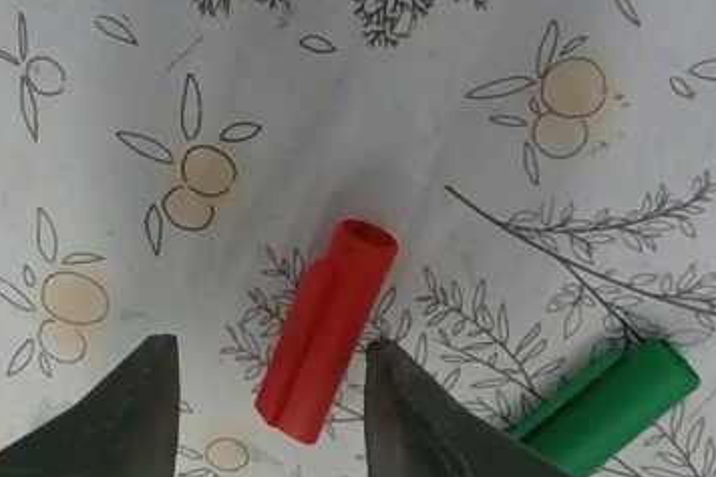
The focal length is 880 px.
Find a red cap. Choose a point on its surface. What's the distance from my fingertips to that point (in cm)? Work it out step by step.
Where the fingertips would meet: at (270, 351), depth ≈ 14.9 cm
Red cap: at (340, 284), depth ≈ 14.5 cm
Ahead = object depth - fingertip depth = 14.5 - 14.9 = -0.4 cm
Right of the fingertips ≈ 1.2 cm
Down from the fingertips ≈ -1.2 cm
Straight-line distance = √(ahead² + right² + down²) = √((-0.4)² + 1.2² + (-1.2)²) = 1.7 cm
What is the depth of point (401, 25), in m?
0.137
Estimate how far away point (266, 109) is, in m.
0.145
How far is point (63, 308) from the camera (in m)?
0.164
